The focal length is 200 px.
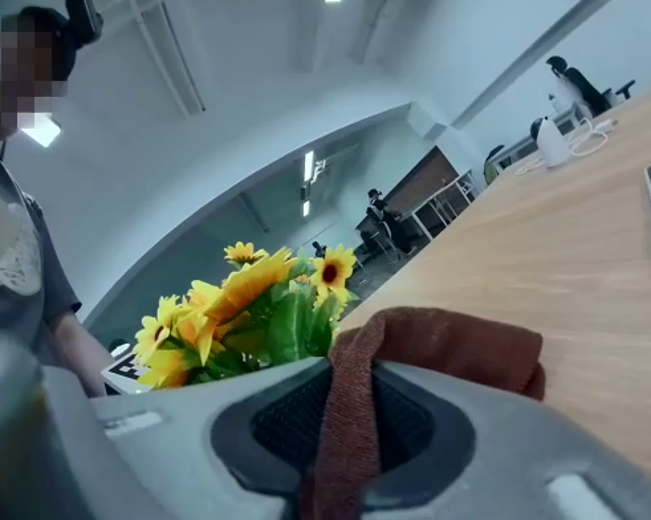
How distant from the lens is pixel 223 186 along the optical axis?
1954mm

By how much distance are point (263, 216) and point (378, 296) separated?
5653 millimetres

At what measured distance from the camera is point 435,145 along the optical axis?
2808 mm

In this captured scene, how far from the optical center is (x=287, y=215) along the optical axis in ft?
18.759

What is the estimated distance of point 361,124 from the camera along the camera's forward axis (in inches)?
91.67

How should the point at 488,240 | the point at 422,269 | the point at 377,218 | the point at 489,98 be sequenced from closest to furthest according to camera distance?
1. the point at 488,240
2. the point at 422,269
3. the point at 489,98
4. the point at 377,218

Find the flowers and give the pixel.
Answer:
[256,309]

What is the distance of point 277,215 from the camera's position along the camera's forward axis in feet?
18.667

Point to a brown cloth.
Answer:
(454, 346)

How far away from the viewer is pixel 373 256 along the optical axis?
551.5cm

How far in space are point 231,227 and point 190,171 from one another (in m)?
3.648

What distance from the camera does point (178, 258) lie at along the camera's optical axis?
448.6cm

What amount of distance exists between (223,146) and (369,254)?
4.455 metres

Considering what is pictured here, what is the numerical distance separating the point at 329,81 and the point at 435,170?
7.693 ft

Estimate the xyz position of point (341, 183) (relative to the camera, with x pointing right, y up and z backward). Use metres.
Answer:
(0.441, 2.257, -5.706)

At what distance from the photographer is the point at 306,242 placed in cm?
574.8

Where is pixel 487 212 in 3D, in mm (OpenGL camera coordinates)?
(388, 116, -388)

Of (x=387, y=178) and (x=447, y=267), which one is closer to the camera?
(x=447, y=267)

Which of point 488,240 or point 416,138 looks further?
point 416,138
